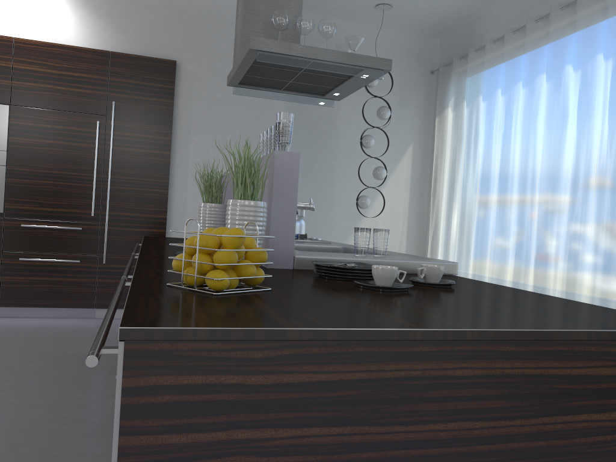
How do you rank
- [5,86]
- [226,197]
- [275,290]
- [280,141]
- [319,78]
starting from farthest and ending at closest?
[5,86] > [319,78] > [226,197] > [280,141] > [275,290]

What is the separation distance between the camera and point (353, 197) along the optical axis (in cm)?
666

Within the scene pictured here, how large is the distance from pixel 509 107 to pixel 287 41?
2.85m

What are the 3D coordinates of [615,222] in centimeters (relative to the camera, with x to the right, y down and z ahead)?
(235, -7, 409)

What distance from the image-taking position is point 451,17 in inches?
242

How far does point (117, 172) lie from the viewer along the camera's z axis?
4.99 meters

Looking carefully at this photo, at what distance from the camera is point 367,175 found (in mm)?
6704

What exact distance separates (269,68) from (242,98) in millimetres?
1876

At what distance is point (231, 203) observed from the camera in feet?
6.17

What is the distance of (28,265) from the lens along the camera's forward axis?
15.8ft

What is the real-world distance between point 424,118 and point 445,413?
20.6 ft

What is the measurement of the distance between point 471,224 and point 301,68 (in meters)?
3.18

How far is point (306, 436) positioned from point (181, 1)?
5103 millimetres

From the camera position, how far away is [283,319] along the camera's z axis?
3.26 ft

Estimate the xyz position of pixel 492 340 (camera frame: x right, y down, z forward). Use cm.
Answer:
(36, 21, 104)

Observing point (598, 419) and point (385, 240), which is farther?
point (385, 240)

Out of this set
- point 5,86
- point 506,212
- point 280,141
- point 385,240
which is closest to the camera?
point 280,141

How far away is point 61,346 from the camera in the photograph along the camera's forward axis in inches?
155

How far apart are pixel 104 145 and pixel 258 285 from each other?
158 inches

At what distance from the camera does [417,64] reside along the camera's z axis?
6842 millimetres

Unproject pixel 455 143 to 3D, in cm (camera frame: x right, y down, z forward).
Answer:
(173, -103, 625)

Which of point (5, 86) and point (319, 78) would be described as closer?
point (319, 78)

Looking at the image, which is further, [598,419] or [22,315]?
[22,315]
